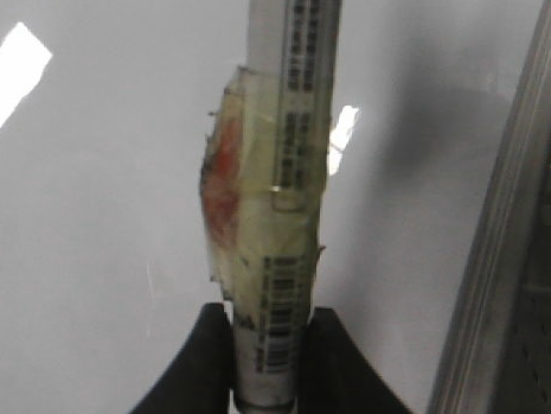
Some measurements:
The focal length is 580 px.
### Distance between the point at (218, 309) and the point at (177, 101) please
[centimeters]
11.4 centimeters

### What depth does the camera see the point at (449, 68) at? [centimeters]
24.1 centimeters

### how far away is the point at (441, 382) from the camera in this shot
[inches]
7.4 inches

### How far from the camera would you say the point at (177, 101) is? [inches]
8.2 inches

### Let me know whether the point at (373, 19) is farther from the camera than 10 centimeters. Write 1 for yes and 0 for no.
1

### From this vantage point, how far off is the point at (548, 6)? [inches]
10.6 inches

